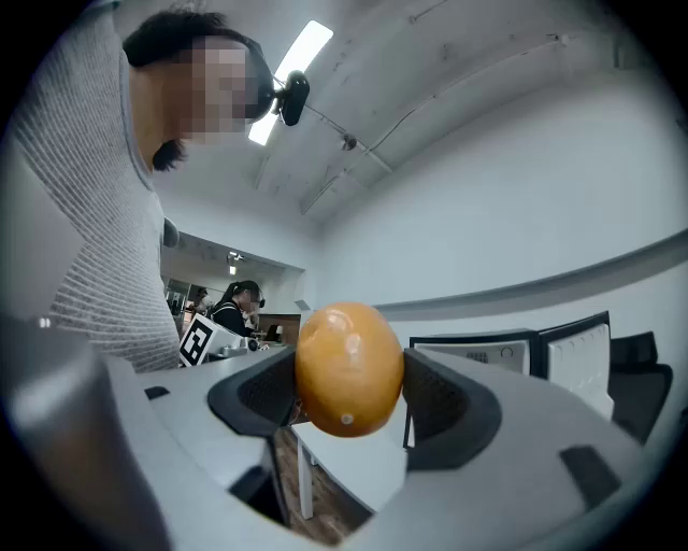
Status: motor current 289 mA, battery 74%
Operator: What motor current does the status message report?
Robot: 289 mA
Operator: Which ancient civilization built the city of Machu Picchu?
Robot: Machu Picchu was built by the Inca civilization.
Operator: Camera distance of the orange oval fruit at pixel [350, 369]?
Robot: ~0.07 m
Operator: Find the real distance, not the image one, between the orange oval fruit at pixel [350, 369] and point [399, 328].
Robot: ~1.51 m
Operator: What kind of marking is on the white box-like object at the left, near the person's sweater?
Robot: A black and white square marker
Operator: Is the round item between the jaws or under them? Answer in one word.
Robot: Between
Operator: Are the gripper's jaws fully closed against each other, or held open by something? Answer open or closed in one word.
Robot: Open
